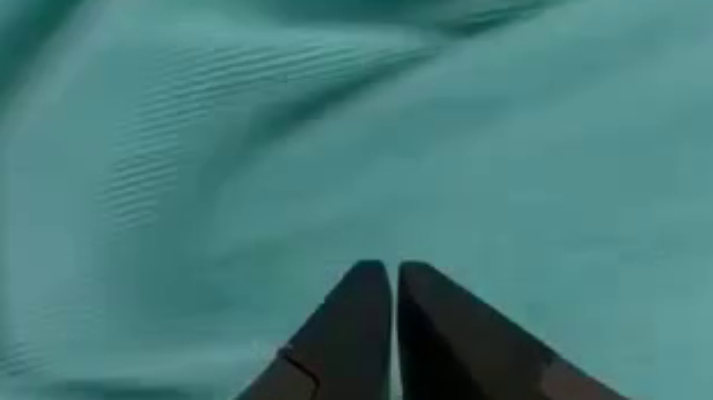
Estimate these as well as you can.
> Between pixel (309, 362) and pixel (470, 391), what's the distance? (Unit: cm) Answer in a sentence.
The vector from pixel (309, 362) to pixel (470, 391) has a length of 1.6 cm.
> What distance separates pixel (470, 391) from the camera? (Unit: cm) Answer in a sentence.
The distance between the lens and pixel (470, 391) is 7.1 cm.
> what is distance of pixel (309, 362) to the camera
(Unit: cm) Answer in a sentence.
The estimated depth of pixel (309, 362) from the camera is 7.3 cm.
